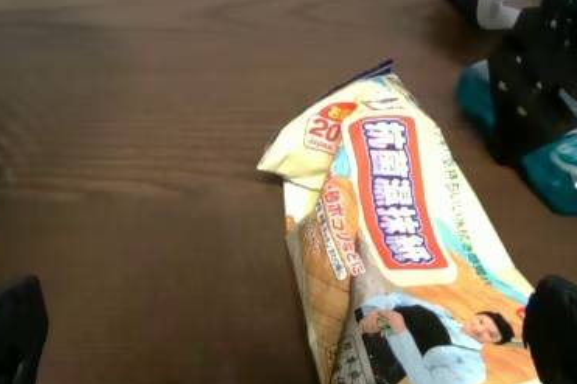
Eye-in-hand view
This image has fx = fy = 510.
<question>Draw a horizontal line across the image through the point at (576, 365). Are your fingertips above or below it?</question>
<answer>above</answer>
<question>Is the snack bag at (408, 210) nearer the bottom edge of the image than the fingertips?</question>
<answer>no</answer>
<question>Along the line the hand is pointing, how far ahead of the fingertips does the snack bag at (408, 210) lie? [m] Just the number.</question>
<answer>0.128</answer>
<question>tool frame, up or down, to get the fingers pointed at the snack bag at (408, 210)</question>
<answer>down</answer>
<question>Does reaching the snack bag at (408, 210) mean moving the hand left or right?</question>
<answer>right</answer>
